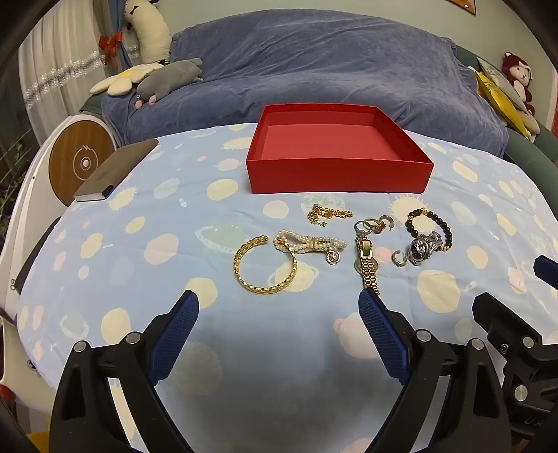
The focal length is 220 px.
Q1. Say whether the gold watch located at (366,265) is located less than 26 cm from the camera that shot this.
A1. Yes

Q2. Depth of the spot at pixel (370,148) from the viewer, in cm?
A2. 33.4 cm.

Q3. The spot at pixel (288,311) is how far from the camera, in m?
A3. Depth: 0.169 m.

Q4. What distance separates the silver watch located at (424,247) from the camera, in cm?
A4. Its depth is about 17.8 cm.

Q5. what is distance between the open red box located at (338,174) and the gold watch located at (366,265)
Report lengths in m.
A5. It's about 0.114 m.

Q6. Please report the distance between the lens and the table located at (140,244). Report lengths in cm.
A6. About 22.8 cm from the camera.

